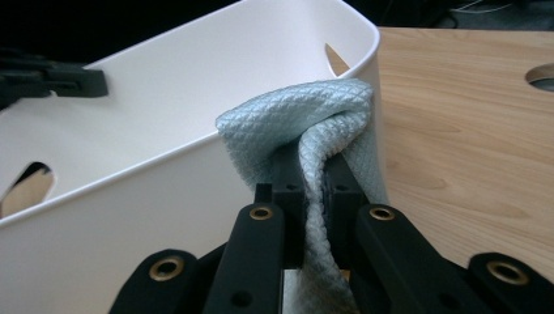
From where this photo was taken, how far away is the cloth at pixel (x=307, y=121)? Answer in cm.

Approx. 9.4 cm

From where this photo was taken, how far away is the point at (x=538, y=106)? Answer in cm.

Approx. 24.6 cm

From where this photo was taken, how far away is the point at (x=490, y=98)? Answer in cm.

Approx. 27.0 cm

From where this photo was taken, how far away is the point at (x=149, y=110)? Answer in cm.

Approx. 26.2 cm

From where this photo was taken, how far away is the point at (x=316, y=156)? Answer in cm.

Approx. 9.1 cm

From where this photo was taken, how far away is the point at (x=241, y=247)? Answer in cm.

Approx. 6.0 cm

